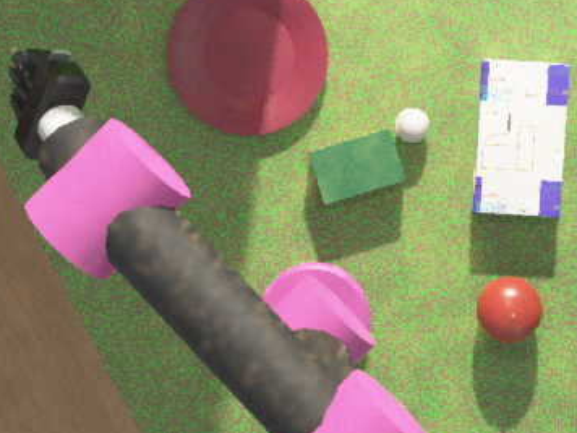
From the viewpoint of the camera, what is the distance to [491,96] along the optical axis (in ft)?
4.470

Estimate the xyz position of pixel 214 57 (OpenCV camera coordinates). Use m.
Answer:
(-0.082, -0.177, 1.421)

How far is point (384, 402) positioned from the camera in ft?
3.389

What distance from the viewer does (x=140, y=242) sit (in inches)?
42.46

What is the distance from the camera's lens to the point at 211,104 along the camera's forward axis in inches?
55.80

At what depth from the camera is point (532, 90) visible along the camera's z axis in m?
1.358

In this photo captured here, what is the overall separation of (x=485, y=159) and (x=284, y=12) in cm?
27.6

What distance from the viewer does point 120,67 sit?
143.4 centimetres

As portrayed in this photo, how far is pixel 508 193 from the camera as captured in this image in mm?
1369

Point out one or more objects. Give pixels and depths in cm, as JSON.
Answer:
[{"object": "ball", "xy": [412, 125], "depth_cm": 137.5}, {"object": "plate", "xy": [247, 54], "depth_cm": 141.7}, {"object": "box", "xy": [521, 138], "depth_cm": 136.3}]

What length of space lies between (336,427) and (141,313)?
0.493 meters

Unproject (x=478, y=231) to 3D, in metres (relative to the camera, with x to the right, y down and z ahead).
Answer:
(0.215, 0.016, 1.416)

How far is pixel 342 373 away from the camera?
111.1 centimetres

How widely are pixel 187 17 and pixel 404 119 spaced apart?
0.265 m
